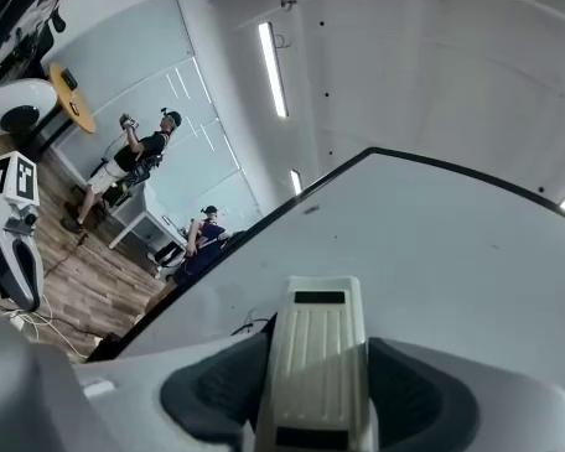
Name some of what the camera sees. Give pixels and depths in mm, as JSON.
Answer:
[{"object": "board", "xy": [480, 289], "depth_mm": 108}, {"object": "eraser", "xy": [315, 373], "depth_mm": 72}]

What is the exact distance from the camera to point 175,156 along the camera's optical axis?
11.112 feet

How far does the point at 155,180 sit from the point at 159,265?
1620mm

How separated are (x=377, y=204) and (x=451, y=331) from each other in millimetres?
178

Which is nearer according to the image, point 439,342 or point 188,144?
point 439,342

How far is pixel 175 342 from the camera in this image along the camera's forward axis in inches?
7.27

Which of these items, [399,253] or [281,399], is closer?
[281,399]

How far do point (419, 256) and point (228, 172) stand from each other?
4.427 meters

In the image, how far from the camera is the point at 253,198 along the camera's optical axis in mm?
4930

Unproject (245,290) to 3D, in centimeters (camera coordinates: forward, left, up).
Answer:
(20.5, 4.2, -7.2)

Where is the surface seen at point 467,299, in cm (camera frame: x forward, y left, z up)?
(10.9, -16.2, -6.3)

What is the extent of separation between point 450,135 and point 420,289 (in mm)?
2828

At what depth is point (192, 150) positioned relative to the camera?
11.539ft

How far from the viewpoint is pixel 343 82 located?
245.5 centimetres

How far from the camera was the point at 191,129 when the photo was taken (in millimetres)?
3303

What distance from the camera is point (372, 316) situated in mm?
137

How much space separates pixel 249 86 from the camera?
3405 mm

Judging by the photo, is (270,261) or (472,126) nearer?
(270,261)
